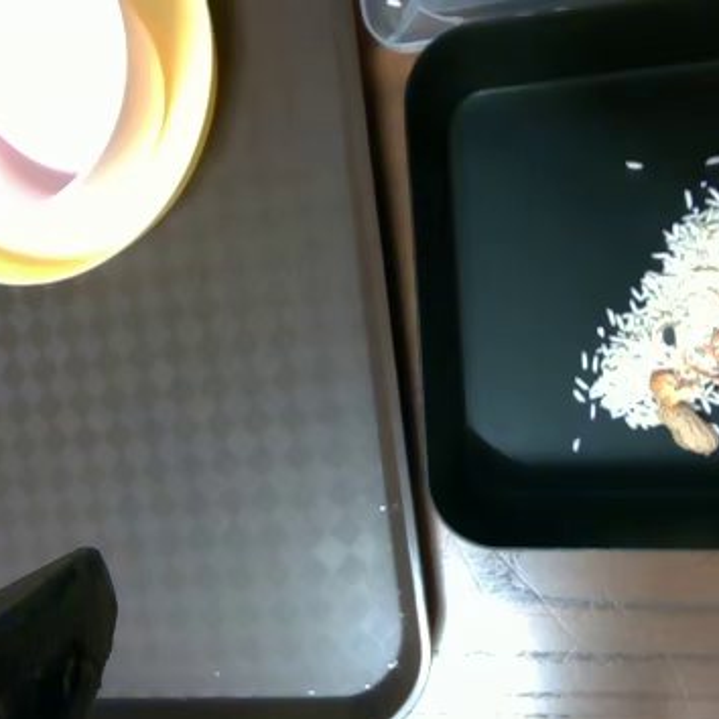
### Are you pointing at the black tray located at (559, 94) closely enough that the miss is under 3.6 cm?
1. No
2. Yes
1. No

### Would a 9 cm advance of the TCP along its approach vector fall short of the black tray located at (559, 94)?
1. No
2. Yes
2. Yes

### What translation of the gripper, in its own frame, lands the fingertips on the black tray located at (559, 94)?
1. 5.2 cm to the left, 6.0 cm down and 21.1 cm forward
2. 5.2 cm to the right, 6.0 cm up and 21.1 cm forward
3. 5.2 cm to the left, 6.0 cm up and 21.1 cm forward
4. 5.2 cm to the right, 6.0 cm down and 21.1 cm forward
2. 5.2 cm to the right, 6.0 cm up and 21.1 cm forward

